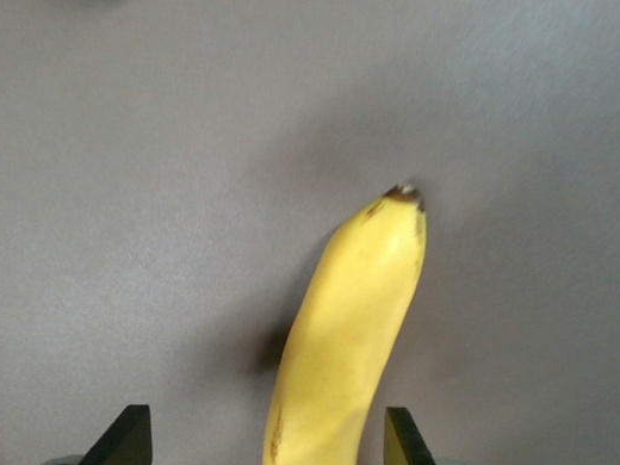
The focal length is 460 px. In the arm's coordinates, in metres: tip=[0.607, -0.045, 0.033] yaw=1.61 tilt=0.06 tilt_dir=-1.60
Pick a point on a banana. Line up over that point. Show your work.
Banana: at (359, 293)
Going straight down, the gripper lands at: (269, 429)
Error right in the picture: about 0.034 m
Error up in the picture: about 0.051 m
Picture right, in the arm's axes = (cos(yaw), sin(yaw)) = (cos(1.61), sin(1.61)) = (-0.039, 0.999)
Picture up, in the arm's axes = (-sin(yaw), cos(yaw)) = (-0.999, -0.039)
Move = error right * picture right + error up * picture up = 0.034 * (-0.039, 0.999) + 0.051 * (-0.999, -0.039) = (-0.052, 0.032) m
New position = tip + move = (0.607, -0.045) + (-0.052, 0.032) = (0.555, -0.013) m
Length of the move = sqrt((-0.052)^2 + 0.032^2) = 0.061 m
Lined up to begin with (within 0.02 m)? 0.061 >= 0.02, so no
